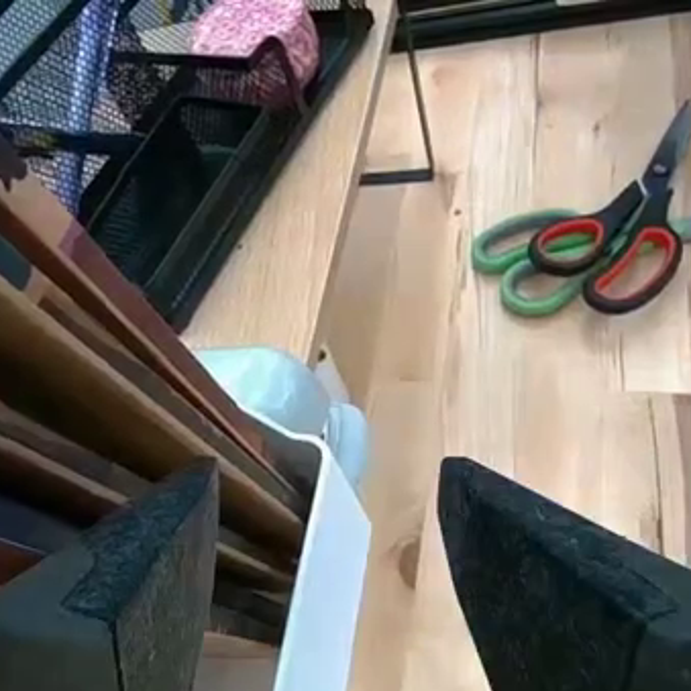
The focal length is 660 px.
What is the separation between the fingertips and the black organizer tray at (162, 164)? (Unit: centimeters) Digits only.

24.4

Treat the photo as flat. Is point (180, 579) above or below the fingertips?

below

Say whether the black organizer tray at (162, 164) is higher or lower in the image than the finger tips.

higher

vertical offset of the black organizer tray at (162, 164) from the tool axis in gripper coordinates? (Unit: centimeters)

up by 4.2

